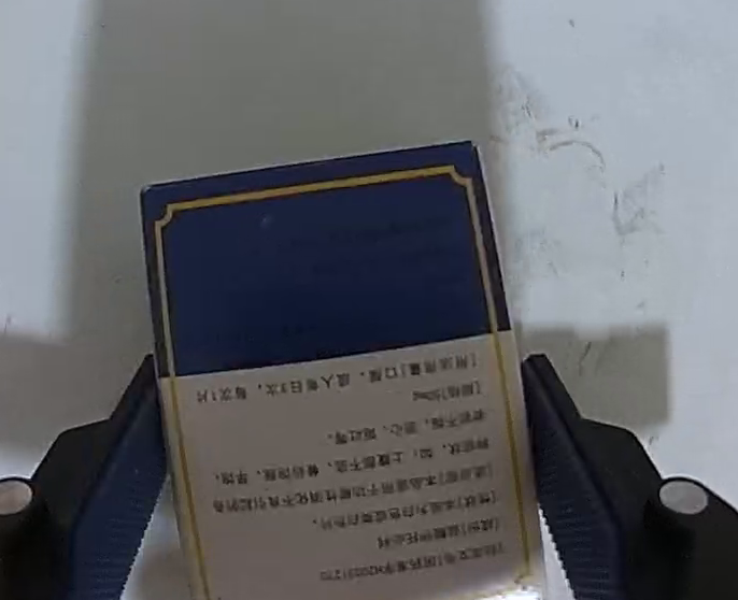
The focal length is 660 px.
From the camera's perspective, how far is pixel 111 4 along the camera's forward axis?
134 millimetres

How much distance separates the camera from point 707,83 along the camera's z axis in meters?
0.140

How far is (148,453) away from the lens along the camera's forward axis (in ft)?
0.314

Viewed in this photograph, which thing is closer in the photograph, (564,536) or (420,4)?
(564,536)

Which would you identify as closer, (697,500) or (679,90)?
(697,500)

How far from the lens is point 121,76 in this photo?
0.133 meters

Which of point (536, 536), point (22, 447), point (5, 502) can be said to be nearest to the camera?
point (5, 502)

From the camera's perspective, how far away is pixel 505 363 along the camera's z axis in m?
0.104

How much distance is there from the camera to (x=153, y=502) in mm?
97

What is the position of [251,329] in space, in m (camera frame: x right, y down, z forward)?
(-0.018, 0.005, 0.103)

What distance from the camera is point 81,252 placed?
12.9cm

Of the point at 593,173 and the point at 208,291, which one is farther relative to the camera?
the point at 593,173

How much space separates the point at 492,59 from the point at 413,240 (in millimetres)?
57

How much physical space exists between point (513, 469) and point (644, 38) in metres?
0.106

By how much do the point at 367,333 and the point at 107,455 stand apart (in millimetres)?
44

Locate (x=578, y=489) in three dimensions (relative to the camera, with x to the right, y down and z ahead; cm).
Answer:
(2.8, 2.6, 8.3)

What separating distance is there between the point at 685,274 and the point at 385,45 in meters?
0.084

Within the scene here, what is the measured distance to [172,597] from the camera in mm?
123

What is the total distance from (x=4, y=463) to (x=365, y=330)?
0.085 meters

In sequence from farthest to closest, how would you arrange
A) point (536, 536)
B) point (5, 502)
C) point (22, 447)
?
point (22, 447) → point (536, 536) → point (5, 502)

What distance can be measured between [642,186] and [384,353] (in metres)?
0.074

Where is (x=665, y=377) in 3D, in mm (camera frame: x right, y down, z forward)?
(64, 18, 133)

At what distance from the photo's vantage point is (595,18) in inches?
5.52
